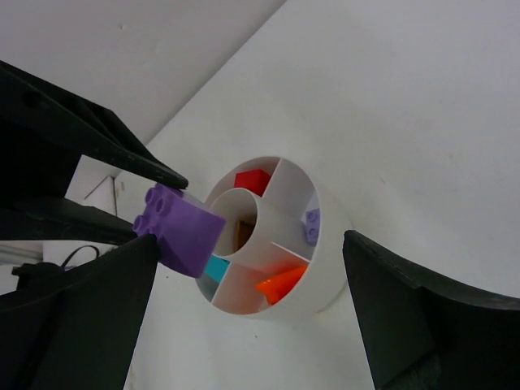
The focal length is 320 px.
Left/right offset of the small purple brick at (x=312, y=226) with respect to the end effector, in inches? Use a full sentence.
Compared with the fingertips, the small purple brick at (x=312, y=226) sits off to the side by 2.1 inches right.
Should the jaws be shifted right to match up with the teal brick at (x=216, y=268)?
No.
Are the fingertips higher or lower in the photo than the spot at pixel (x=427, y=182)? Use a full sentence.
In the photo, the fingertips appear lower than the spot at pixel (x=427, y=182).
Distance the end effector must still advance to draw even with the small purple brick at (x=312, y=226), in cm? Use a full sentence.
The forward offset of the small purple brick at (x=312, y=226) from the gripper's fingertips along the tool axis is 9.4 centimeters.
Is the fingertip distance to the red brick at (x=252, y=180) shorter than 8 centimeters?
No.
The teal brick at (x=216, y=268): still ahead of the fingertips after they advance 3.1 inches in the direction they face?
No.
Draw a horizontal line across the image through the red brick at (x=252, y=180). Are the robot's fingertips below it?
Yes.
